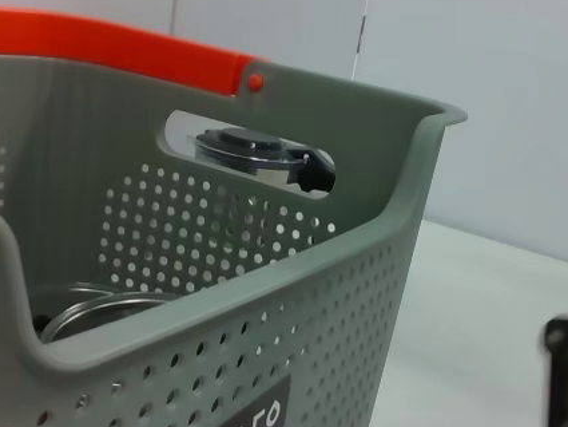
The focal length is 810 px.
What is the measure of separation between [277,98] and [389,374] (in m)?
0.21

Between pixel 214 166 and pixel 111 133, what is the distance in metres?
0.06

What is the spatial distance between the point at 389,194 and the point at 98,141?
0.580 feet

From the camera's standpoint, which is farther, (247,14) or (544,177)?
(544,177)

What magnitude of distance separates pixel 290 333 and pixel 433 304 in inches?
17.01

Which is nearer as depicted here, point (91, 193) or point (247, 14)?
point (91, 193)

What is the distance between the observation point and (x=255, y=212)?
43.7 cm

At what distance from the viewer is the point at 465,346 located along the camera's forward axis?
592 mm

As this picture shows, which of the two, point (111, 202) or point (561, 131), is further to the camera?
point (561, 131)

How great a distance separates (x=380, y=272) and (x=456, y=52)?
63.3cm

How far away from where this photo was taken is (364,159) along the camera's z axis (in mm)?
398

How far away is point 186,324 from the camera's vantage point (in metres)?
0.18

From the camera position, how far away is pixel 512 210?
2.937 ft

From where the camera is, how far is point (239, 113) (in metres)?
0.43

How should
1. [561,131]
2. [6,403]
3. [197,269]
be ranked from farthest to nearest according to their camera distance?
[561,131] → [197,269] → [6,403]

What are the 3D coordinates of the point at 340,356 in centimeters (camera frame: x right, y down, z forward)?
(2.1, 5.3, 30.1)

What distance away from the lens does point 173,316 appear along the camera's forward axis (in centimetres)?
18.4

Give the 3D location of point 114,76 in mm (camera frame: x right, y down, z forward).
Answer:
(-94, -76, 461)

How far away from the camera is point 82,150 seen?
1.541ft

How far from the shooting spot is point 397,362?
547 mm

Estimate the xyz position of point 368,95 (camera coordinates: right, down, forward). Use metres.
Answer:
(0.041, -0.057, 0.394)

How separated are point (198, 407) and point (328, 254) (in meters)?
0.06

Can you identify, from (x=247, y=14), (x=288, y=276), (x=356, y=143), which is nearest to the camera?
(x=288, y=276)
